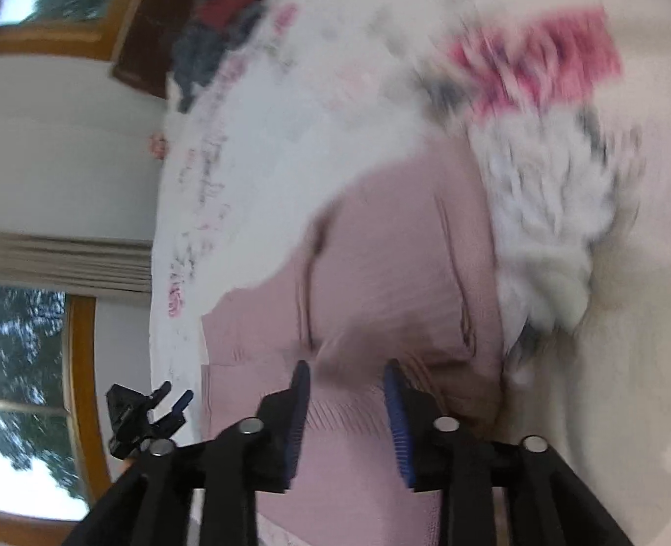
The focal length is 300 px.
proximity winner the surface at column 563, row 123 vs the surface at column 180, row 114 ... the surface at column 563, row 123
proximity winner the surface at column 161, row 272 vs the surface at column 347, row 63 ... the surface at column 347, row 63
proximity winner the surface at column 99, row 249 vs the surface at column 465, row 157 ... the surface at column 465, row 157
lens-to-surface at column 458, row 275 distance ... 14 centimetres
